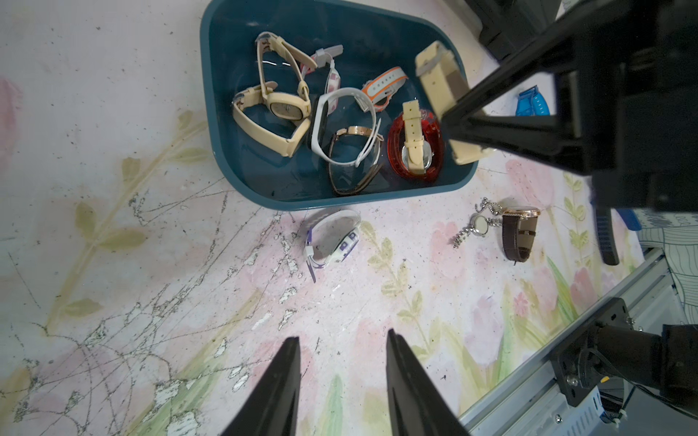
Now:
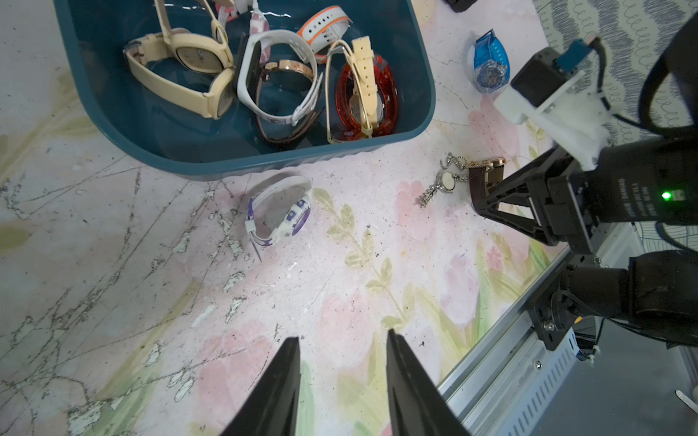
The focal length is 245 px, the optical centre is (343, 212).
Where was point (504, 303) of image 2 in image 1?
[527, 350]
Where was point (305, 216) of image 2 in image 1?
[353, 246]
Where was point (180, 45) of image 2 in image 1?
[275, 101]
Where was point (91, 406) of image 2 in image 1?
[172, 383]
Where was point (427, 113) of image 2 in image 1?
[471, 168]
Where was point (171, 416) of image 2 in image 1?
[228, 403]
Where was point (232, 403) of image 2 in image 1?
hidden
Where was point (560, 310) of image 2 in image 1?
[587, 367]
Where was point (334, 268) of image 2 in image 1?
[371, 294]
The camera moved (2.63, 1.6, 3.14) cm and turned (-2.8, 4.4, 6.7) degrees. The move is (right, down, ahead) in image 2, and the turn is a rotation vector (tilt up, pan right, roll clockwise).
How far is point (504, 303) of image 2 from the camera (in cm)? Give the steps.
Match in image 1: (527, 350)
Lens distortion: small, but non-square pixels can throw off triangulation
Depth by eye ≈ 32.0 cm
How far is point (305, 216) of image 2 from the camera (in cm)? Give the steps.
Match in image 1: (353, 246)
Lens distortion: small
Corrected for the turn = (353, 246) rotated by (2.8, -4.4, -6.7) degrees = (337, 234)
Parallax in x = 337 - 305 = 32 px
Pixels from centre = 337 - 343 = -6 px
Depth = (focal length × move right - pixels from centre × move ahead) / parallax = (245 × 2.63 - (-6) × 3.14) / 32 = (644.35 - (-18.84)) / 32 = 663.19 / 32 = 20.7 cm
